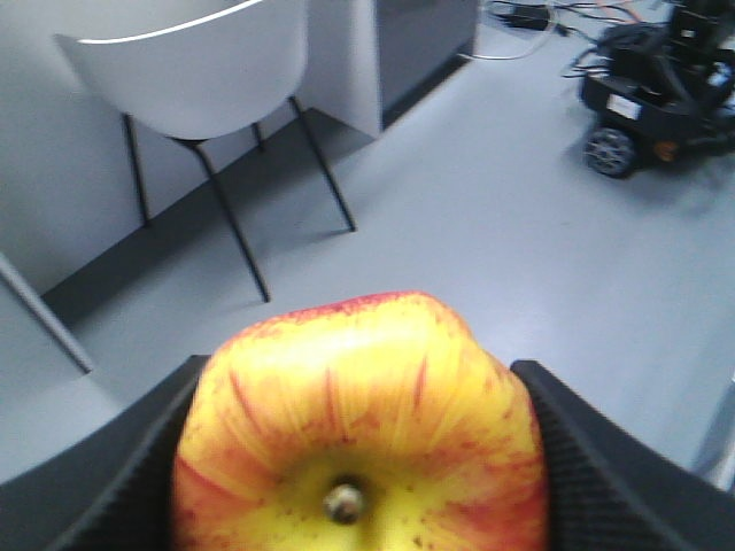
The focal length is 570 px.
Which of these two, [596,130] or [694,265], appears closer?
[694,265]

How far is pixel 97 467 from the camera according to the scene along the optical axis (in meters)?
0.080

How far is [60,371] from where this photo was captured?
4.785ft

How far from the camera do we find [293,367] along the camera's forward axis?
0.093 m

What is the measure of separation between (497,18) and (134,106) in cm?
180.1

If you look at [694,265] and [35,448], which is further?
[694,265]

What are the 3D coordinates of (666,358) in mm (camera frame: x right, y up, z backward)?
(735, -254, -1397)

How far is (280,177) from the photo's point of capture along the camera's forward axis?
1897 mm

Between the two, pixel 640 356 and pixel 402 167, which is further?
pixel 402 167

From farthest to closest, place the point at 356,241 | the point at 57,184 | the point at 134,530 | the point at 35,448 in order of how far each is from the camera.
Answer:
the point at 356,241 > the point at 57,184 > the point at 35,448 > the point at 134,530

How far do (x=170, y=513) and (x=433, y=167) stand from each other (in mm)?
1852

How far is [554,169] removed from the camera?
1.858 metres

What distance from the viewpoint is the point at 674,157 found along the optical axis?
5.887 feet

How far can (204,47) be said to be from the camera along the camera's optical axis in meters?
1.067

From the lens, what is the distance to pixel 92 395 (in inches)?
55.55

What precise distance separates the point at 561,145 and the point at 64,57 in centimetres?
148.8

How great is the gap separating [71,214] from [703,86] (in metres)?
1.860

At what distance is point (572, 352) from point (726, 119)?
934 millimetres

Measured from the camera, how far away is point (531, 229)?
1696 millimetres

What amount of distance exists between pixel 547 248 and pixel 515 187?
264mm

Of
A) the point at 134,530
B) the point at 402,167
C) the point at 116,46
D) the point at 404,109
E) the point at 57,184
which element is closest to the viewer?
the point at 134,530

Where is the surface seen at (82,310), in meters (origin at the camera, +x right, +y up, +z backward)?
(-0.787, -0.153, -1.578)

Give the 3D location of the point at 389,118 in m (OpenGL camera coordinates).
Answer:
(0.084, 0.493, -2.037)
